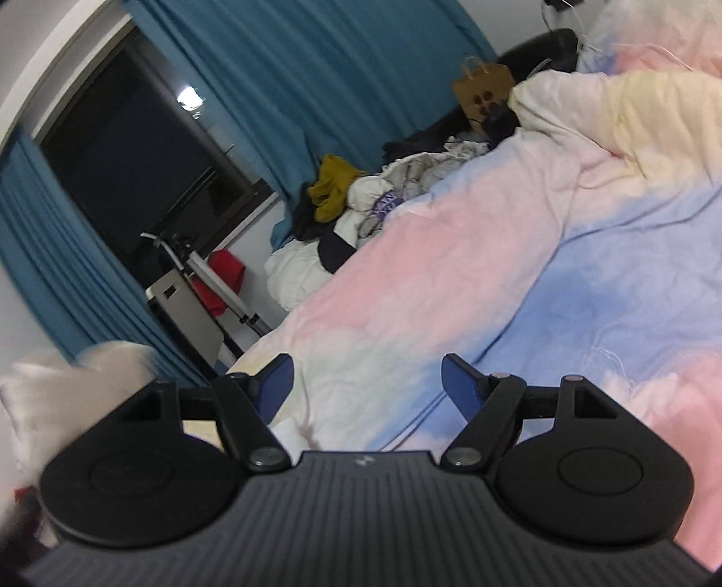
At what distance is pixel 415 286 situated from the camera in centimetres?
44.3

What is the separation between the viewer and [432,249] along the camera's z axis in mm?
482

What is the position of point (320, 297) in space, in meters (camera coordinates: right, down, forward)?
(-0.081, 0.028, 0.576)

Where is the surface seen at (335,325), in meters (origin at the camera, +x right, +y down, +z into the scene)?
(-0.046, 0.066, 0.496)

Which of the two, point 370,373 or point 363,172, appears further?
point 363,172

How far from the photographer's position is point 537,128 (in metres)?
0.553

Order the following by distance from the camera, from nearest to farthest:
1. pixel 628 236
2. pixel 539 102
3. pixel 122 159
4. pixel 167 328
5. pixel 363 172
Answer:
1. pixel 628 236
2. pixel 539 102
3. pixel 167 328
4. pixel 363 172
5. pixel 122 159

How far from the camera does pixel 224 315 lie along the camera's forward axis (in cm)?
153.2

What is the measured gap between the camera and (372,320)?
451 mm

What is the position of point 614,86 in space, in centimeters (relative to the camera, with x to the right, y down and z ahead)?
(37.0, -29.1, 33.3)

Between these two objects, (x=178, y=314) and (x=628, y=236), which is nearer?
(x=628, y=236)

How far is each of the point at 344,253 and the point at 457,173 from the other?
0.608 metres

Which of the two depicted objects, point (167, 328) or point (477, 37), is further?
point (477, 37)

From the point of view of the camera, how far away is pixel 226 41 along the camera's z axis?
49.26 inches

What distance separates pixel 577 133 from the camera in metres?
0.443

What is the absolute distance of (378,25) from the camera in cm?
140.9

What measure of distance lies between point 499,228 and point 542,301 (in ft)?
0.510

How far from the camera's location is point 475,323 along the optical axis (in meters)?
0.328

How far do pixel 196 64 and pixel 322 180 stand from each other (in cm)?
91.8

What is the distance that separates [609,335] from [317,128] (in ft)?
5.191

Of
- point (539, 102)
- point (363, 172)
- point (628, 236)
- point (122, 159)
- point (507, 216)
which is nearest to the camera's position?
point (628, 236)

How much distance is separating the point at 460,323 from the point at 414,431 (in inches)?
4.97

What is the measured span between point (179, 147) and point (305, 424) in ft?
5.950
